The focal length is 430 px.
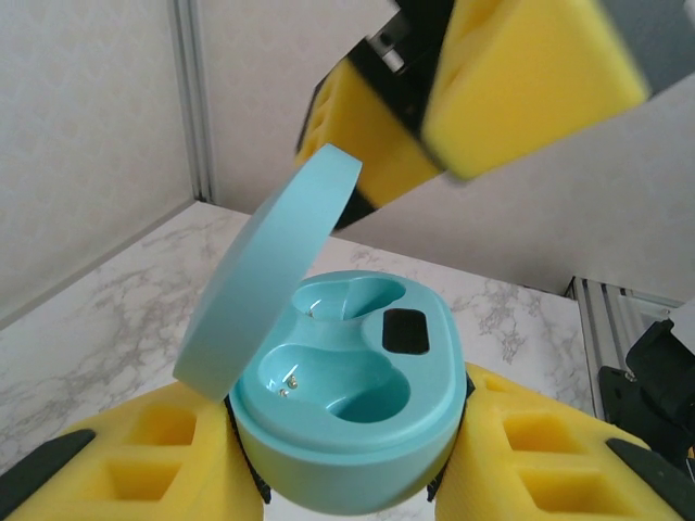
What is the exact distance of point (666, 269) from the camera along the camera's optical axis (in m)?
0.667

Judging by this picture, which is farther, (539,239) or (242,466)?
(539,239)

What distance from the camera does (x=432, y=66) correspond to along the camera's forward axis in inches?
6.28

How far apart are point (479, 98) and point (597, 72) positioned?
0.021m

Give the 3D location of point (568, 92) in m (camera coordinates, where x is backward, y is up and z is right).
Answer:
(-0.078, 0.031, 0.042)

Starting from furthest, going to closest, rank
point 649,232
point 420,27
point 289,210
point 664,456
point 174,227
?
point 174,227 → point 649,232 → point 664,456 → point 420,27 → point 289,210

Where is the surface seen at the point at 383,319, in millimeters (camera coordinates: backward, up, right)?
(-91, -13, 8)

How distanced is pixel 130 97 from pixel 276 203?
72.9 cm

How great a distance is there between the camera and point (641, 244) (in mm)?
661

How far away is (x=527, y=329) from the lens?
0.605 m

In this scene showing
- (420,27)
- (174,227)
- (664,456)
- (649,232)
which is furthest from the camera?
(174,227)

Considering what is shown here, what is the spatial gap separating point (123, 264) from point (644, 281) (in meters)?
0.835

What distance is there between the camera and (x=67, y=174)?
0.598 metres

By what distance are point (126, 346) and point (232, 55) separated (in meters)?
0.517

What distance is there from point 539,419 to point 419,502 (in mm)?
378

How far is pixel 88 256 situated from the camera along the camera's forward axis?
2.213 feet

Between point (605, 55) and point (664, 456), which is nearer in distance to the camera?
point (605, 55)

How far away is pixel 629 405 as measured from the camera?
45.1 centimetres

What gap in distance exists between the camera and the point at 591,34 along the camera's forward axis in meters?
0.074

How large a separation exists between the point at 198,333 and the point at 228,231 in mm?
721

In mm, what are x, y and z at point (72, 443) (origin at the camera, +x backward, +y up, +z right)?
(-63, -27, -41)

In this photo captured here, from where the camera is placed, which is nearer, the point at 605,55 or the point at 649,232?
the point at 605,55

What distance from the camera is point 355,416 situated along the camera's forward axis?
0.081 metres
